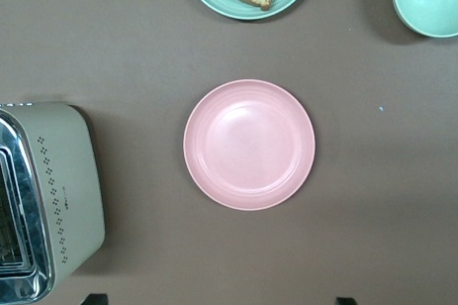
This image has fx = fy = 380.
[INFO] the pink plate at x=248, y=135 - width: 19.8 cm
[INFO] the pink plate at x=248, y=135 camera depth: 59.4 cm
